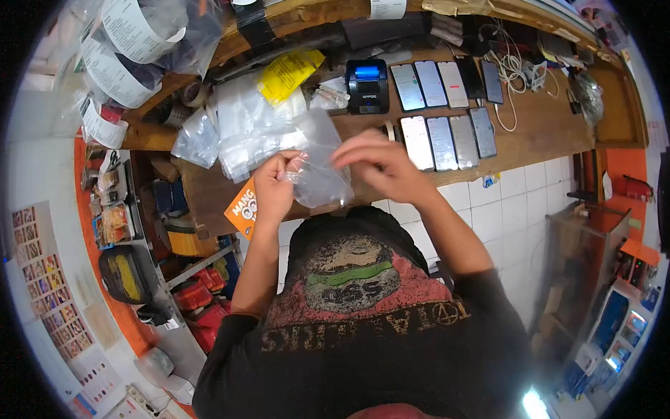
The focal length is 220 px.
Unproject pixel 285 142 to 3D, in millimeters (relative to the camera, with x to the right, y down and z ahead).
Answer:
(-150, -200, 634)

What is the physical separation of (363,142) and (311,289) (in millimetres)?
207

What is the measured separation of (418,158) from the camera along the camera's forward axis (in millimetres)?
599

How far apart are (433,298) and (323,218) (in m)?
0.555

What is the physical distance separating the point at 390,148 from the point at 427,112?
416 millimetres

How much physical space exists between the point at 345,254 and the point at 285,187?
142 mm

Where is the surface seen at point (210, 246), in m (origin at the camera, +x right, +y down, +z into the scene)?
(-0.864, 0.261, 1.339)

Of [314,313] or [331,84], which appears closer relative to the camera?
[314,313]

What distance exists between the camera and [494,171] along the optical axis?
0.586 meters

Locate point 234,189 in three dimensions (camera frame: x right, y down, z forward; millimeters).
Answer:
(-350, -67, 709)

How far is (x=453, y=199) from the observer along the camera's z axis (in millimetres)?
1326

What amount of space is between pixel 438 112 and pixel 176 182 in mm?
1622

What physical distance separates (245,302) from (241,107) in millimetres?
562

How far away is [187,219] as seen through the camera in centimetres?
120.3

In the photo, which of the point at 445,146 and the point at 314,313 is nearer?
the point at 314,313

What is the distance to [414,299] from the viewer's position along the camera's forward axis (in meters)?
0.227

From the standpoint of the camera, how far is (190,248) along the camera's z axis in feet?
4.189

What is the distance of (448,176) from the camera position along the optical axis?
0.599m

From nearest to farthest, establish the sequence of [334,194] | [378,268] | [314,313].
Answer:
1. [314,313]
2. [378,268]
3. [334,194]

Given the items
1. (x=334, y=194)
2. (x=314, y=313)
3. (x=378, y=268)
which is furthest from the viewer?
(x=334, y=194)

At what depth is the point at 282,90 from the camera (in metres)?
0.558

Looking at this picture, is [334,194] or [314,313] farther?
[334,194]

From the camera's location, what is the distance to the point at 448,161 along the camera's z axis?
59.0 cm
